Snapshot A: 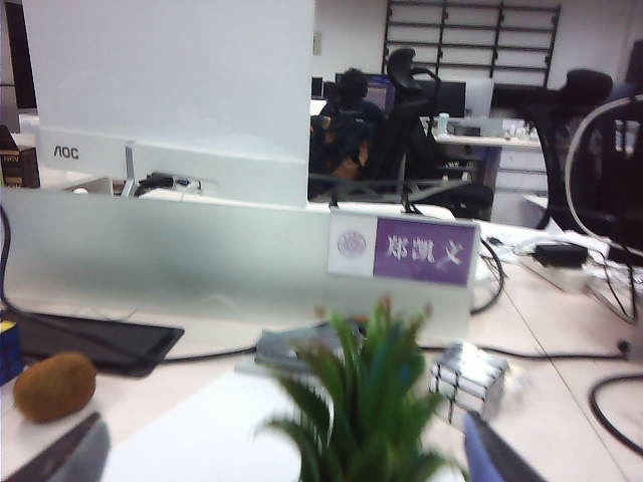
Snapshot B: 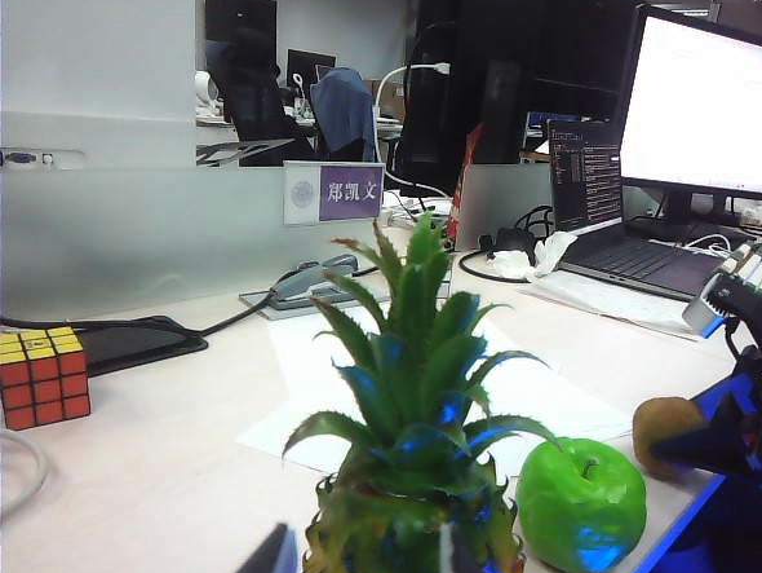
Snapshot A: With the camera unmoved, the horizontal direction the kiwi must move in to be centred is right.
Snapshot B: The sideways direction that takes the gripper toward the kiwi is right.
